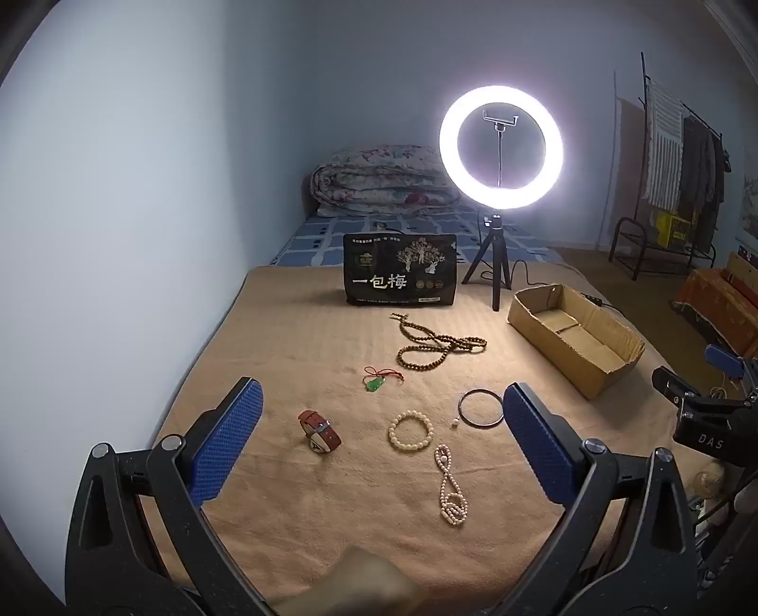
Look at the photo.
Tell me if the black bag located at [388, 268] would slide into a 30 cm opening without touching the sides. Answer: Yes.
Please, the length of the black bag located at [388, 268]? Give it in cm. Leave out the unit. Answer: 23.4
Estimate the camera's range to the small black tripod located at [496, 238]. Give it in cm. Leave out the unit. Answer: 59.1
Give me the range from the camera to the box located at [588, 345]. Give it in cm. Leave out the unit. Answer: 46.8
